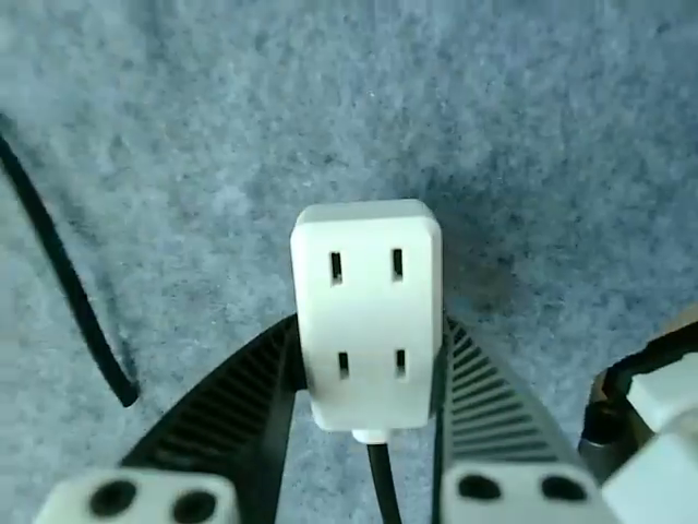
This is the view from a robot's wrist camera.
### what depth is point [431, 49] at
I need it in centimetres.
11.4

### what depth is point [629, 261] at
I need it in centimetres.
13.5

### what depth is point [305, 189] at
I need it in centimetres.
12.9

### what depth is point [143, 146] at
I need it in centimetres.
12.5

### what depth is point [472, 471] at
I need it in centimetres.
7.7

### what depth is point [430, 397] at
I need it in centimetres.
11.8

